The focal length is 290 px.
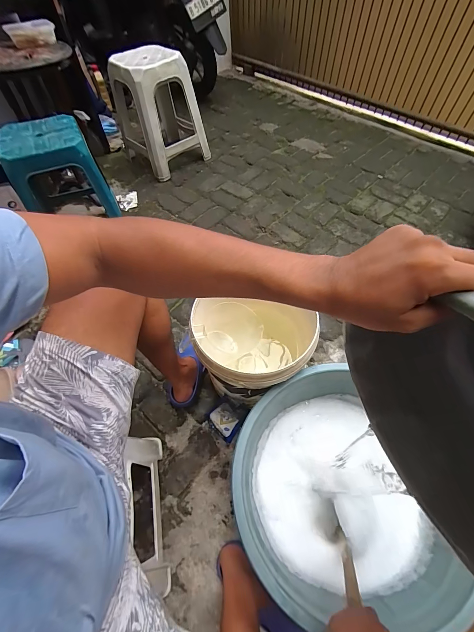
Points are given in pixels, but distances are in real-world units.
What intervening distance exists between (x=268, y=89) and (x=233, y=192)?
140.6cm

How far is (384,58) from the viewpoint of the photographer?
1.831 metres

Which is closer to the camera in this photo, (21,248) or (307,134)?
(21,248)

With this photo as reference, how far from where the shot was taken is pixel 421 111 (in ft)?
6.078

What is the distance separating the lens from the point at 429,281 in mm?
210

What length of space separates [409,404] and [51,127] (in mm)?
1381

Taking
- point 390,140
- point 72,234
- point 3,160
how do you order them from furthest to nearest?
1. point 390,140
2. point 3,160
3. point 72,234

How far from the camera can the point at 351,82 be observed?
201.8cm

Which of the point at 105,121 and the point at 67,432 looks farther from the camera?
the point at 105,121

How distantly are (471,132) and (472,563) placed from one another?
90.30 inches

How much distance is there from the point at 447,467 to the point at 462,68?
7.325ft

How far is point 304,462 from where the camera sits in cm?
72.7

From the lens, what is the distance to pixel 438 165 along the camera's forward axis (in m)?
1.681

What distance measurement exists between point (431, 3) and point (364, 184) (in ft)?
3.447

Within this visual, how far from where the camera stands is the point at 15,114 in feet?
3.857

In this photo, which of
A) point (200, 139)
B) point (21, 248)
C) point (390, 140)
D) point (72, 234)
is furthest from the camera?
point (390, 140)

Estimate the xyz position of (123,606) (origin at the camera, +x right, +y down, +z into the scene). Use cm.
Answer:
(-15.1, 38.4, 38.1)

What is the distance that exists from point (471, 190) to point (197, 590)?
2.037m

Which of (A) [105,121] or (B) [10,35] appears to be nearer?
(B) [10,35]

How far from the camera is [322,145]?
1729 millimetres

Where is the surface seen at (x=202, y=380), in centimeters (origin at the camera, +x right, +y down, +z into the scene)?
(-11.5, 21.3, 95.7)

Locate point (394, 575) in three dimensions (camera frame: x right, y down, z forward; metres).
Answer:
(0.330, 0.545, 0.605)

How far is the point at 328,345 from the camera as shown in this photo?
1032mm
